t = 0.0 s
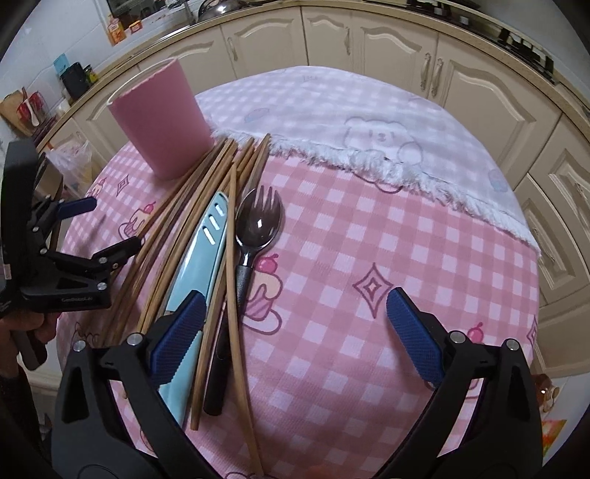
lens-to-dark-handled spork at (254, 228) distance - 15.7 cm
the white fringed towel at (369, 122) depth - 20.9 cm
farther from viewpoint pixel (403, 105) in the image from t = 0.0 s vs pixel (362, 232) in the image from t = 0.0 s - pixel (403, 105) in the image from t = 0.0 s
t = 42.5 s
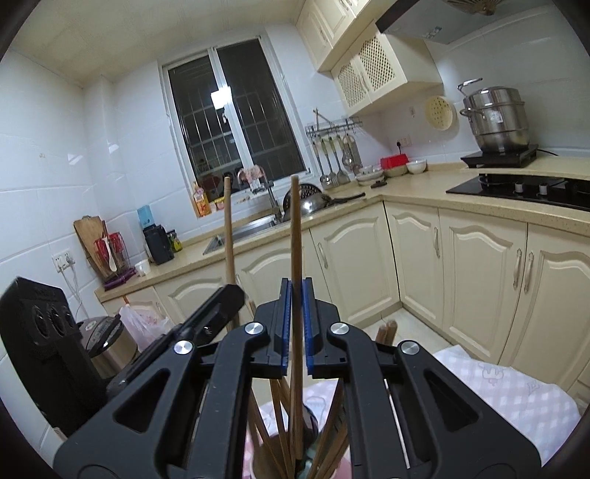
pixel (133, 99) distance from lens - 121.1 cm
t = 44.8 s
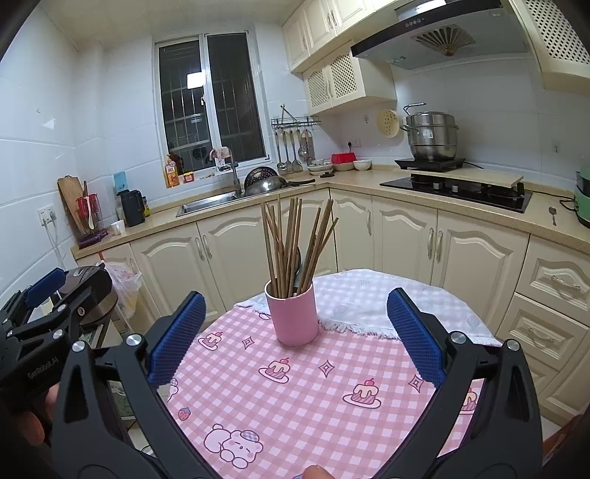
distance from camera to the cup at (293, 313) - 33.8 cm
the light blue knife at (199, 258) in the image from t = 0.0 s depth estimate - 14.7 cm
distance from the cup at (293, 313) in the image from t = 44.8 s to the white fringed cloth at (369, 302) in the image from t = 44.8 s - 18.4 cm
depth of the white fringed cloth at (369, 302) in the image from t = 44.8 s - 43.6 cm
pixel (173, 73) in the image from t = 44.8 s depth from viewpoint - 136.6 cm
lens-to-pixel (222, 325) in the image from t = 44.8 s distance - 43.2 cm
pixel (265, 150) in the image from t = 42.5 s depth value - 161.6 cm
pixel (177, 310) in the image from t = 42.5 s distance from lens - 100.0 cm
